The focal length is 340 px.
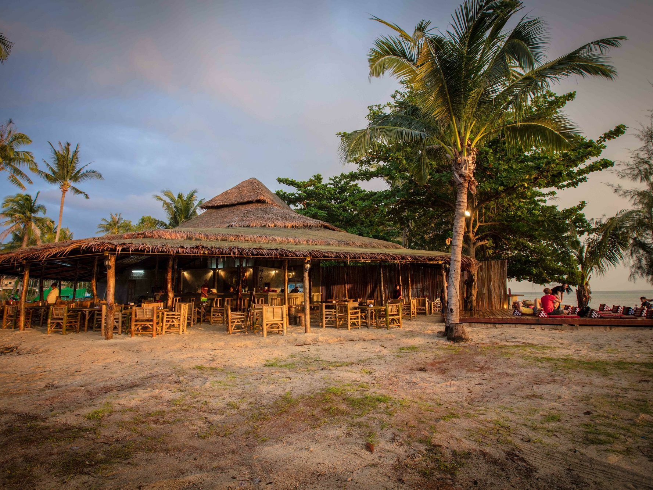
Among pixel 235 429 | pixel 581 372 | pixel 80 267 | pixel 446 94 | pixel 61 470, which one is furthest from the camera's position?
pixel 80 267

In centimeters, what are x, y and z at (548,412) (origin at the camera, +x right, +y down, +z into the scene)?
(250, 189, 392)

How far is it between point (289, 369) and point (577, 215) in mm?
14579

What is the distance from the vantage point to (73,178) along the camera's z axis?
76.2ft

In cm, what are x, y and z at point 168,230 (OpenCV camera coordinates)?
(-532, -48, 1132)

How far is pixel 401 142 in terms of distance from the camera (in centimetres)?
1004

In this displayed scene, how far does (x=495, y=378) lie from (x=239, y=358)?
14.9 ft

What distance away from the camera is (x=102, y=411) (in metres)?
3.88

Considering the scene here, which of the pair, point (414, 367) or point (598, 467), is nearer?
point (598, 467)

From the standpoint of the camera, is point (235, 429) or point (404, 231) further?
point (404, 231)

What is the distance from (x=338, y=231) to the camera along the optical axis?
18.5 meters

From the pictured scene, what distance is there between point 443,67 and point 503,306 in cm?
1079

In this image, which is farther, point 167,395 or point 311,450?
point 167,395

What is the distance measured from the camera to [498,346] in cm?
766

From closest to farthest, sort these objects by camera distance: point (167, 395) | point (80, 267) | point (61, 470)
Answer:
1. point (61, 470)
2. point (167, 395)
3. point (80, 267)

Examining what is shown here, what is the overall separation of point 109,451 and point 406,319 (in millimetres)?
11005

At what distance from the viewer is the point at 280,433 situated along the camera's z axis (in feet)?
11.3

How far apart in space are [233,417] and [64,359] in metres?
4.83

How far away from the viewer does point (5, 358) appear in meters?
6.65

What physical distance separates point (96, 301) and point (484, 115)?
479 inches

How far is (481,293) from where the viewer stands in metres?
14.8

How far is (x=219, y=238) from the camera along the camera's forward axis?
11.7m

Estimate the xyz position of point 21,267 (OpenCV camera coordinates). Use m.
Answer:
(-10.85, 0.81, 11.87)
